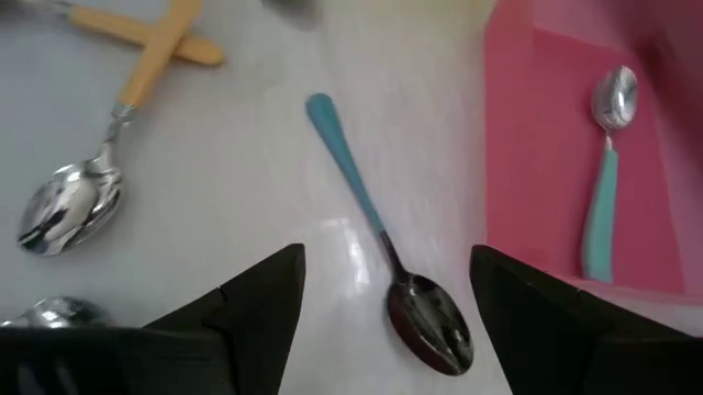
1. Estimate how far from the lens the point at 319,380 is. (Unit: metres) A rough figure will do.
0.21 m
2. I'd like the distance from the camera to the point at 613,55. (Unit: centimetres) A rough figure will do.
34 cm
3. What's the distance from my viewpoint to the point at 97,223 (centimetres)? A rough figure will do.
20 cm
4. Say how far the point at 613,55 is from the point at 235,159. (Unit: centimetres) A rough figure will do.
36 cm
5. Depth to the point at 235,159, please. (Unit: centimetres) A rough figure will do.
24 cm
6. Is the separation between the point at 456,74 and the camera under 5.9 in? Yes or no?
no
